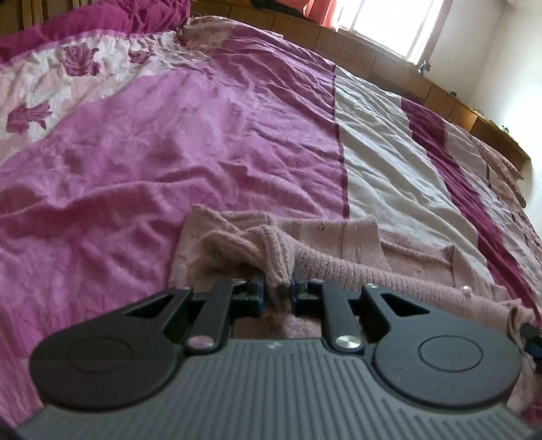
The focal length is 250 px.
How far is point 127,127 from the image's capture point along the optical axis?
0.285 meters

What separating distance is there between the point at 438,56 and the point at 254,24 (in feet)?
6.814

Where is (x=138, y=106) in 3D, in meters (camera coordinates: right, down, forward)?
(-0.216, -0.159, 0.332)

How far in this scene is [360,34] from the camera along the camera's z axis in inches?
84.78

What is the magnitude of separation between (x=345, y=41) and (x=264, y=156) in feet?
6.905

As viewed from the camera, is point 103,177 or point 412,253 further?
point 412,253

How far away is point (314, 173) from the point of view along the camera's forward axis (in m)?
0.345

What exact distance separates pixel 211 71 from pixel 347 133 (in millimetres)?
378

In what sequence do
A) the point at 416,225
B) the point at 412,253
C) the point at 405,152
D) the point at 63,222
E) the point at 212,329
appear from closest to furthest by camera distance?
the point at 212,329 < the point at 63,222 < the point at 412,253 < the point at 416,225 < the point at 405,152

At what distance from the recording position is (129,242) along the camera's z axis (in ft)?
0.548

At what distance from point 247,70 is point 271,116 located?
281mm

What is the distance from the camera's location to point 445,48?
1947mm

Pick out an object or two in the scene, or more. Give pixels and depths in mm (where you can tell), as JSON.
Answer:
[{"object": "bright window", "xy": [389, 24]}, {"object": "pale pink knitted garment", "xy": [338, 237], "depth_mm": 248}, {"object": "bedspread", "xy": [169, 152], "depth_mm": 263}]

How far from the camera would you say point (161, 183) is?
20.9cm

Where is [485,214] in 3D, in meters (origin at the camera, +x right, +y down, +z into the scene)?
(0.541, 0.020, 0.479)

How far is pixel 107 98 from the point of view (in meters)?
0.327

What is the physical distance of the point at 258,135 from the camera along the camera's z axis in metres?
0.375

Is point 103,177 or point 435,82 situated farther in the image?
point 435,82
